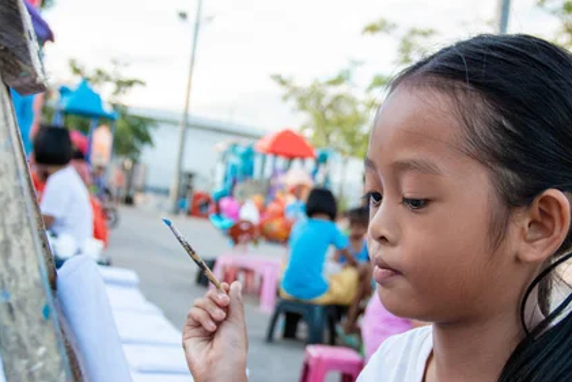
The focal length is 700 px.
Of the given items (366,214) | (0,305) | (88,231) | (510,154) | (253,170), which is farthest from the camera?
(253,170)

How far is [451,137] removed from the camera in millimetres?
995

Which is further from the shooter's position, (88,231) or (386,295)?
(88,231)

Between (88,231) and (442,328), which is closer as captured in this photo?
(442,328)

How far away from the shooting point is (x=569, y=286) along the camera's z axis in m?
1.18

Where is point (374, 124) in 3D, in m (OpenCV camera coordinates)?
(0.14, -0.11, 1.12)

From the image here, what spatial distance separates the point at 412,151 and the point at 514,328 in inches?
12.9

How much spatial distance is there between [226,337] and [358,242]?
5455 millimetres

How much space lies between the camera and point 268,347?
18.9 ft

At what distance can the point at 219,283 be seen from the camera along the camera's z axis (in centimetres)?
108

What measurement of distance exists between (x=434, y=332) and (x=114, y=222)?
1430 centimetres

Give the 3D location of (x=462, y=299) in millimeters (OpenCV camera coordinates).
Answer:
(256, 158, 1006)

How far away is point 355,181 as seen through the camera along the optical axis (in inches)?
1245

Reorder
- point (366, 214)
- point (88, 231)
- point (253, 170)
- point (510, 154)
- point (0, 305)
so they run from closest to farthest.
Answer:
point (0, 305) < point (510, 154) < point (88, 231) < point (366, 214) < point (253, 170)

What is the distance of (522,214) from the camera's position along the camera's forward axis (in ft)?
3.31

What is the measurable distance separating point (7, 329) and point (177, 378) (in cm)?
144

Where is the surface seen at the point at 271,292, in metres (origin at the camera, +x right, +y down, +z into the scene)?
(-0.16, 1.11, 7.64)

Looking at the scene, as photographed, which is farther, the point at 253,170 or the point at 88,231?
the point at 253,170

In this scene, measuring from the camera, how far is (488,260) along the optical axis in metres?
0.99

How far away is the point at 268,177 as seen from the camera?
2312 centimetres

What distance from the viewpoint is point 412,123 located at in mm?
1027

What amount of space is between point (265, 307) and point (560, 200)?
22.0 feet

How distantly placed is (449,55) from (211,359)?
61cm
